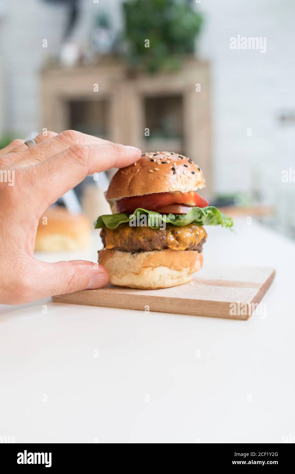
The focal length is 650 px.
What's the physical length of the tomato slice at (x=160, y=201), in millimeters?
64 millimetres
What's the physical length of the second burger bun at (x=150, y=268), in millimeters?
73 millimetres
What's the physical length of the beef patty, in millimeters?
75 millimetres
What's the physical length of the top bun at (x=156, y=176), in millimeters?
66 millimetres
